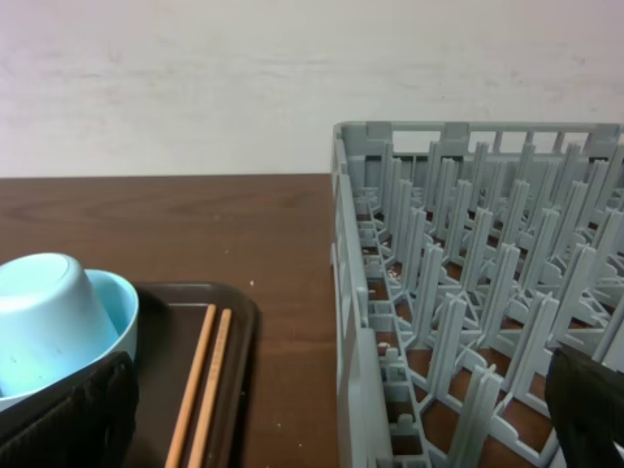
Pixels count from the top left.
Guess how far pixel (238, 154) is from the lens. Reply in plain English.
As far as I can tell, pixel (238, 154) is 0.597 m from the camera.
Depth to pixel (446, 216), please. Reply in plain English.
The estimated depth of pixel (446, 216) from the camera is 0.480 m.
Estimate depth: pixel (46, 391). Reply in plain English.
The image puts pixel (46, 391) at a depth of 0.075 m.
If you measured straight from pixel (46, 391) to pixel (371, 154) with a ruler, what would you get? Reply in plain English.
Pixel (46, 391) and pixel (371, 154) are 0.474 m apart.
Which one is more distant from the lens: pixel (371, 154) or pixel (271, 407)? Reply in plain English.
Given pixel (371, 154) and pixel (271, 407), the farther one from the lens is pixel (371, 154).
